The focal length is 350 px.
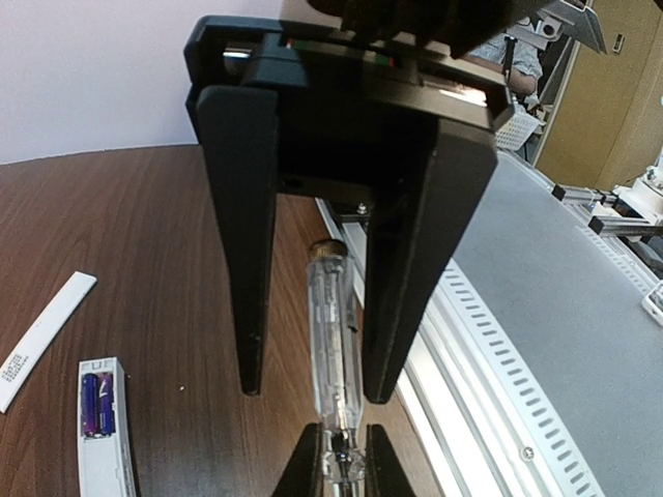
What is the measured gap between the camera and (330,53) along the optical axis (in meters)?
0.081

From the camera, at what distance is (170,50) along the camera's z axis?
45.8 centimetres

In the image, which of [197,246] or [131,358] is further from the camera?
[197,246]

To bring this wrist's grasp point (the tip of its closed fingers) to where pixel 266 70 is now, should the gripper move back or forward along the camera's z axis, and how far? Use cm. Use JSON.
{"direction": "back", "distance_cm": 1.7}

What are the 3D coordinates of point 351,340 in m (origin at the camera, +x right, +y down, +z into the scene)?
(0.003, 0.024, 0.099)

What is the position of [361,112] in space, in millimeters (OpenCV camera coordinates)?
(5, -37, 84)

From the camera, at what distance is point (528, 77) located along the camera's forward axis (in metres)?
1.028

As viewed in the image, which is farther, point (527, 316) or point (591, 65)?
point (591, 65)

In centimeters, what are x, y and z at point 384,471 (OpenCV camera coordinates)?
(1.0, 4.8, 6.8)

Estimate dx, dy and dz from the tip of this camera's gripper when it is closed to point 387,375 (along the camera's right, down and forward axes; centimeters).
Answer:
(1.2, -2.1, -0.2)

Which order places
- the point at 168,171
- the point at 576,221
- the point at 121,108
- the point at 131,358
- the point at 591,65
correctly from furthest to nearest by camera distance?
the point at 591,65 > the point at 576,221 > the point at 121,108 > the point at 168,171 > the point at 131,358

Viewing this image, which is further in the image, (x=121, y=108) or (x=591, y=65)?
(x=591, y=65)

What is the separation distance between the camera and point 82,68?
423mm

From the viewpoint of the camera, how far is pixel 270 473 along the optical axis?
0.602ft

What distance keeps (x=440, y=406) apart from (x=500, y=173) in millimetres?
556

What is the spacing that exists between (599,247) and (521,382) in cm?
38.4

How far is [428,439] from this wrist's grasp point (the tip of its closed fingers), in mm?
157

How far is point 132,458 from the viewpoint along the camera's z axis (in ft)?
0.551

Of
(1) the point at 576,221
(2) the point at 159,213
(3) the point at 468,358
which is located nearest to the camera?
(3) the point at 468,358

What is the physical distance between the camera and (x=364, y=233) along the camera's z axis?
0.394 m

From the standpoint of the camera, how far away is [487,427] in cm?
22.7

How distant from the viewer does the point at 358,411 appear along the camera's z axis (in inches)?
3.64

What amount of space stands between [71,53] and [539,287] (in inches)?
31.13

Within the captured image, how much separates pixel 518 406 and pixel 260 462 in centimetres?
20.3

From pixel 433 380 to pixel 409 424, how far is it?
0.147ft

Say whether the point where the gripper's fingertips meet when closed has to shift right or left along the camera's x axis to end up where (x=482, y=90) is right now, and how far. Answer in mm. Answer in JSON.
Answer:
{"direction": "right", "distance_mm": 43}

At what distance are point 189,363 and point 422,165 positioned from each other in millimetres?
221
